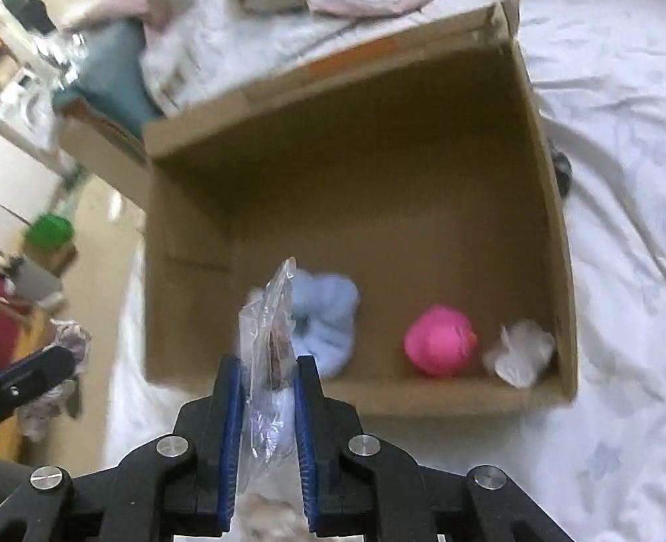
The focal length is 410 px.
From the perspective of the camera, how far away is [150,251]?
29.4 centimetres

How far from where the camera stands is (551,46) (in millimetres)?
346

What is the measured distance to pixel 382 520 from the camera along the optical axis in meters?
0.059

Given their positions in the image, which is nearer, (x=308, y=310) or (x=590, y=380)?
(x=590, y=380)

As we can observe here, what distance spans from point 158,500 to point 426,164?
292 mm

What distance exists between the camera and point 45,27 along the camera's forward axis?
221.4cm

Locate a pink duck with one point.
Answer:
(441,340)

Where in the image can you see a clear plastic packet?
(272, 337)

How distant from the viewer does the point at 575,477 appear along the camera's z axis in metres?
0.196

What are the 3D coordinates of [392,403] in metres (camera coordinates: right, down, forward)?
(0.033, 0.069, 0.207)

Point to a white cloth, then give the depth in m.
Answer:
(520, 353), 0.203 m

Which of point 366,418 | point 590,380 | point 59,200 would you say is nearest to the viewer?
point 590,380

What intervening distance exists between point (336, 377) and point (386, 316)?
5.9 centimetres

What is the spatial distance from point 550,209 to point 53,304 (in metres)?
1.933

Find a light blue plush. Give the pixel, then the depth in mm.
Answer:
(325,314), 292 mm

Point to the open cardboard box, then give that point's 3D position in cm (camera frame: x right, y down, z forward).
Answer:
(547, 204), at (11.0, -3.2, 18.6)

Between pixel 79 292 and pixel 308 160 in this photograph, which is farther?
pixel 79 292

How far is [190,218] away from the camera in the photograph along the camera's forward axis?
1.103 feet

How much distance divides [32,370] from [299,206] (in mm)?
251

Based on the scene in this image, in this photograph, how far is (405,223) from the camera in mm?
307

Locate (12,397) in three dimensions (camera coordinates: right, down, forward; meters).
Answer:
(-0.154, 0.064, 0.147)

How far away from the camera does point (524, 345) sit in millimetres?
222
